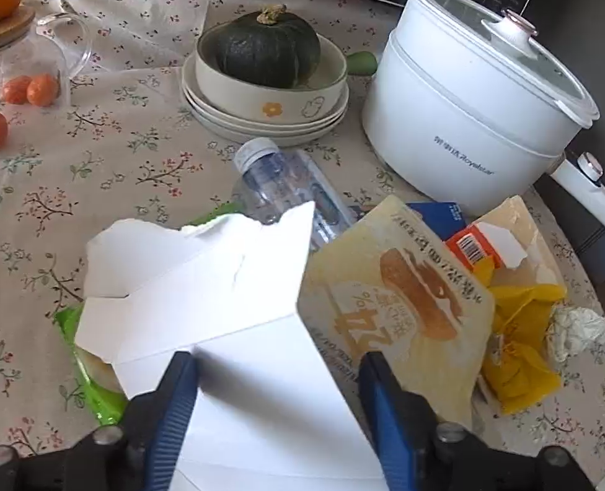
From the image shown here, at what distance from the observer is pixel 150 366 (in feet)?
0.418

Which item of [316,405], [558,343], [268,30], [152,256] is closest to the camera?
[316,405]

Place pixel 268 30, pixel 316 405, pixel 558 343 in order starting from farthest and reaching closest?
pixel 268 30 → pixel 558 343 → pixel 316 405

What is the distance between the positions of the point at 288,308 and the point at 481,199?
322mm

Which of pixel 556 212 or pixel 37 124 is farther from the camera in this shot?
pixel 556 212

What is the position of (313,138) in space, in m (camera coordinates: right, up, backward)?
(0.011, 0.104, -0.361)

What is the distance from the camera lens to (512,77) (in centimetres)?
24.7

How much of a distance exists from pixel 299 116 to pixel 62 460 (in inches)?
12.58

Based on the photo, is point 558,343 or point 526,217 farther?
point 526,217

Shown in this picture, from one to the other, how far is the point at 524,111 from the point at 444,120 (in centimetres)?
7.4

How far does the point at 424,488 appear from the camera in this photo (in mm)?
65

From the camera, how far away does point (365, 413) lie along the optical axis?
0.105m

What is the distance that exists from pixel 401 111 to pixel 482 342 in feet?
0.772

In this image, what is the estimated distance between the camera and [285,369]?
0.333 feet

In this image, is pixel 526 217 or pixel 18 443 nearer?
pixel 18 443

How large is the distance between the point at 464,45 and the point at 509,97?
0.055m

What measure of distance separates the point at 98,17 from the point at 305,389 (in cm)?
50.1

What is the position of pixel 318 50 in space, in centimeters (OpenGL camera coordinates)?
(1.8, 18.8, -33.2)

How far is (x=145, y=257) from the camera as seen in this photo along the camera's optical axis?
0.146 m

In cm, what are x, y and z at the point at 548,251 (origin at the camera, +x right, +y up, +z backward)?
(24.3, -0.3, -32.0)

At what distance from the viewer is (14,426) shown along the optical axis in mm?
171

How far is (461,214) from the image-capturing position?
0.344 meters

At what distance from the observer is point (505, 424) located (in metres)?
0.260
